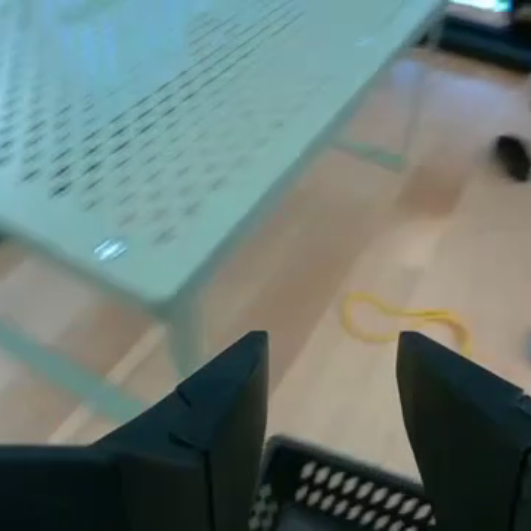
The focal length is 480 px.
Prompt: How much reach is still needed along the approach axis to get level with the black tray near column 323, row 491? Round it. Answer in a sentence.
Response: Only counting the approach direction, the black tray near column 323, row 491 is forward of the fingertip plane by 8 centimetres.

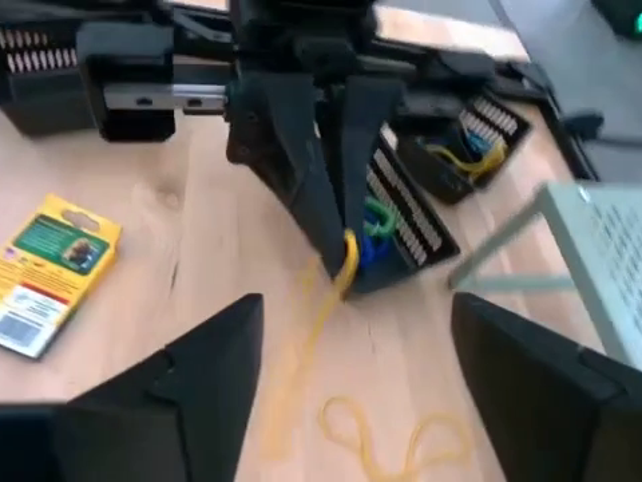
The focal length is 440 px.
Prompt: How much reach is still needed along the approach axis to get level with the yellow crayon box near column 12, row 307? Round it. Answer in a sentence.
Response: Only counting the approach direction, the yellow crayon box near column 12, row 307 is forward of the fingertip plane by 17 centimetres.

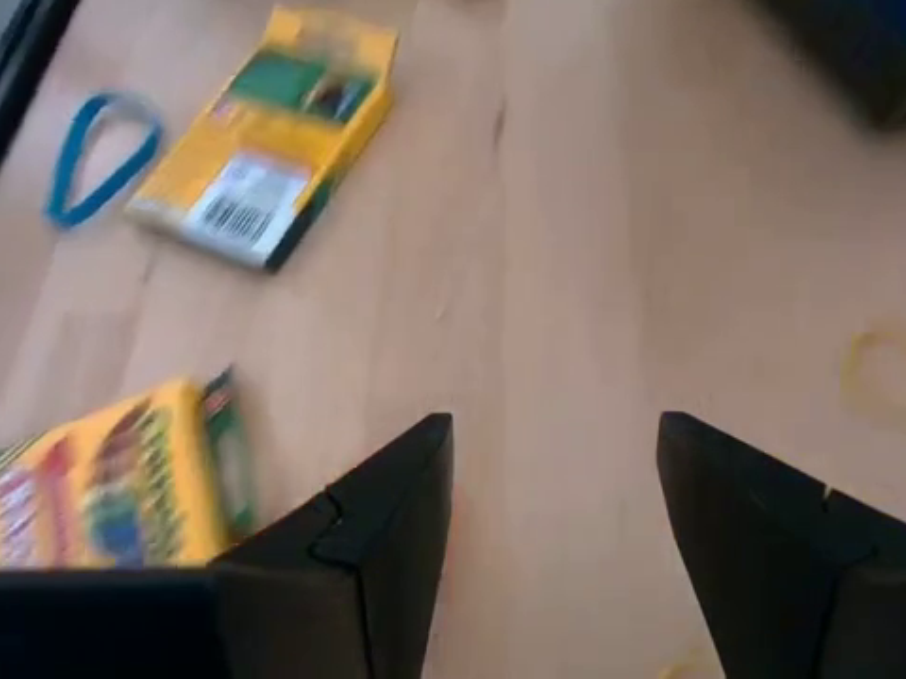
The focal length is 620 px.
Prompt: How much reach is still needed along the approach axis to get level with the Crayola crayon box near column 116, row 493? Round it. Answer in a sentence.
Response: Only counting the approach direction, the Crayola crayon box near column 116, row 493 is forward of the fingertip plane by 6 centimetres.

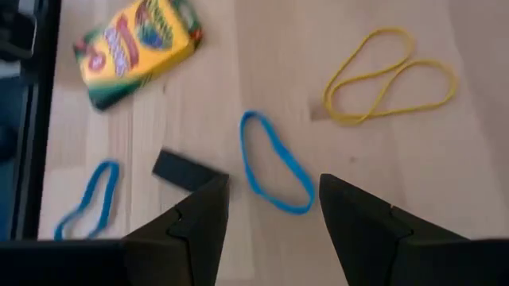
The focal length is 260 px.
Prompt: How much reach is still needed along the approach axis to get level with the Crayola crayon box near column 133, row 48? Round it. Answer in a sentence.
Response: Only counting the approach direction, the Crayola crayon box near column 133, row 48 is forward of the fingertip plane by 13 centimetres.

